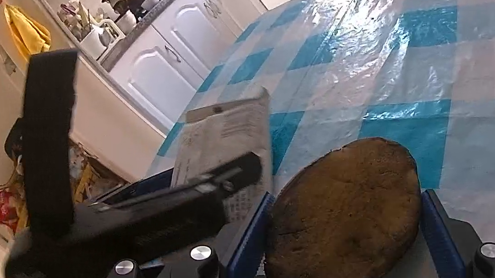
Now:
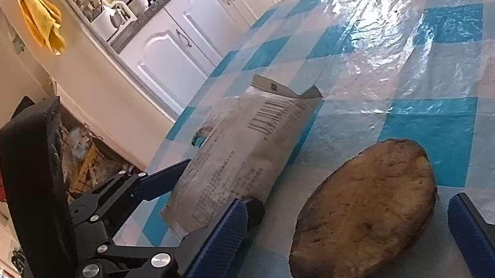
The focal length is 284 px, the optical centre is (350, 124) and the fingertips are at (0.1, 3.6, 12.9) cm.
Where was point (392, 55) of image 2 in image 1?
[368, 62]
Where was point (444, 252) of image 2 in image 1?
[423, 255]
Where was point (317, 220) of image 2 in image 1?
[296, 222]
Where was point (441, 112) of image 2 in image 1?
[415, 116]
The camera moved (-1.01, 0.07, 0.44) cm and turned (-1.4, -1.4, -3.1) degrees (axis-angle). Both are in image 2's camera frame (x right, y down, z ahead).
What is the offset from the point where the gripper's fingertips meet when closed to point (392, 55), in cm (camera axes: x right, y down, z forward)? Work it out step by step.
In image 1: (368, 62)
Lens distortion: too large to triangulate
Depth by eye ≈ 22.0 cm
Right of the camera ≈ 3.3 cm
Down from the camera ≈ -5.6 cm
From the fingertips = (right, down, depth) - fingertips = (3.3, -5.6, 22.0) - (0.1, 3.6, 12.9) = (3.2, -9.2, 9.1) cm
Between the fingers? no
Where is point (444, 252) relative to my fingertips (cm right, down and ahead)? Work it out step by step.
In image 1: (423, 255)
Lens distortion: too large to triangulate
Depth by eye ≈ 11.0 cm
Right of the camera ≈ 4.1 cm
Down from the camera ≈ 5.6 cm
From the fingertips = (right, down, depth) - fingertips = (4.1, 5.6, 11.0) - (0.1, 3.6, 12.9) = (4.0, 2.0, -1.9) cm
Between the fingers? maybe
